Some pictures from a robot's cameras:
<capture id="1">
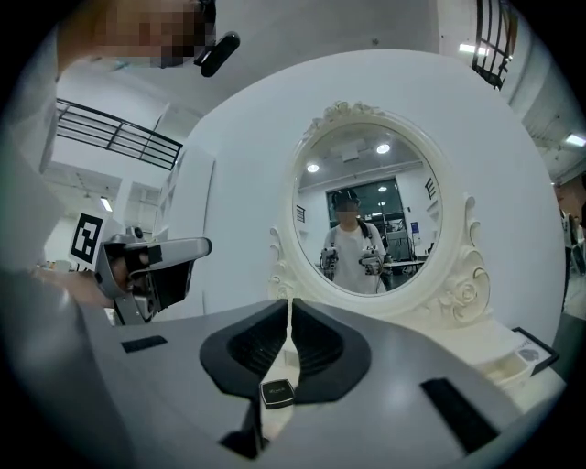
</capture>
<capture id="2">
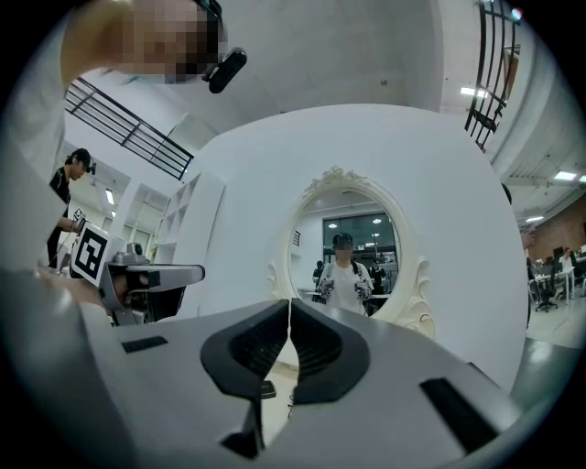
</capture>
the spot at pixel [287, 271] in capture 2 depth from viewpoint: 0.585 metres
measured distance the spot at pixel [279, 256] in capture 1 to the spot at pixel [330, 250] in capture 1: 0.168 metres
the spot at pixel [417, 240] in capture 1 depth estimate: 0.288 metres
